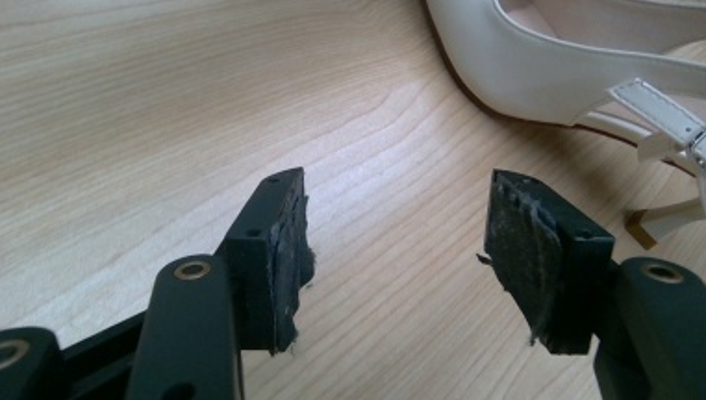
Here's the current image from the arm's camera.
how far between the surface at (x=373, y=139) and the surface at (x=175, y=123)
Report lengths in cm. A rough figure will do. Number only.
8
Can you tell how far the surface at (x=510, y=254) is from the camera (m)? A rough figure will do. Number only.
0.10
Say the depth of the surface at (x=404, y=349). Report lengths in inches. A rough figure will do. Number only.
6
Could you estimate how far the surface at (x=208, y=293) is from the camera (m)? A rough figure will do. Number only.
0.07
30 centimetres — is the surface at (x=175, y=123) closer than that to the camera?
Yes
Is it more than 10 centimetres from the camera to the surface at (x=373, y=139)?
Yes
